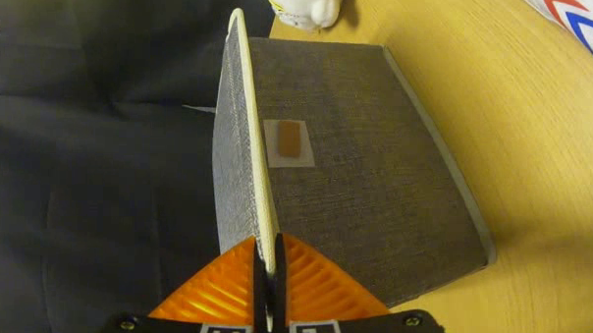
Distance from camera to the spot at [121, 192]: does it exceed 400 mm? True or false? True.
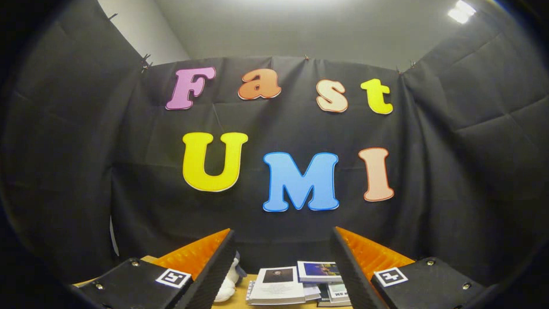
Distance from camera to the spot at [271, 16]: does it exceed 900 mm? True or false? True.
